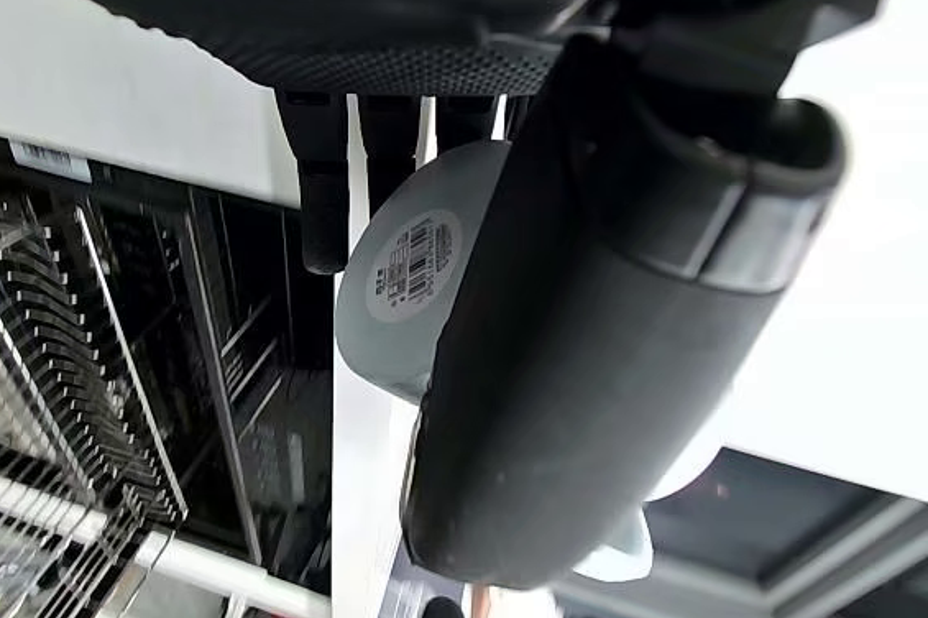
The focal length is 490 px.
is the white label @ column 414, row 265 thinner than 70 mm across
Yep

Please tell me the depth of the white label @ column 414, row 265 as seen from the camera. Answer in a sentence.
The distance from the camera to the white label @ column 414, row 265 comes out to 103 mm.

